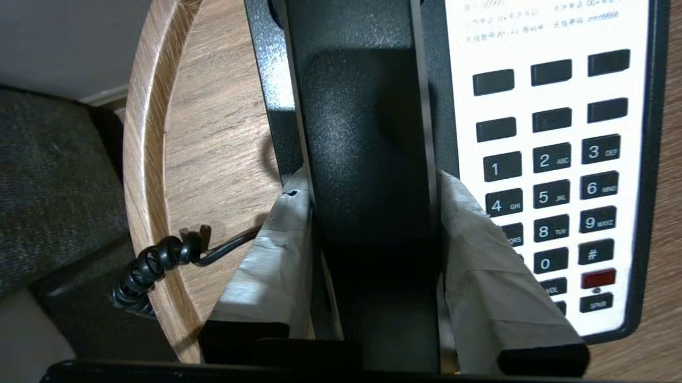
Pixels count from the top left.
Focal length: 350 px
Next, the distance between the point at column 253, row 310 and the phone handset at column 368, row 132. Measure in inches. ~2.0 inches
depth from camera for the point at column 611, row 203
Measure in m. ~0.160 metres
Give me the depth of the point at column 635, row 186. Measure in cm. ~15.8 centimetres
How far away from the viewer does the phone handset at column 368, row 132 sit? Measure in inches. ~3.5 inches
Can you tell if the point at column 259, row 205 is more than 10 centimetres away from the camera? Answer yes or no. yes
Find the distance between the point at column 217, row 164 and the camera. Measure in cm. ~18.9 centimetres
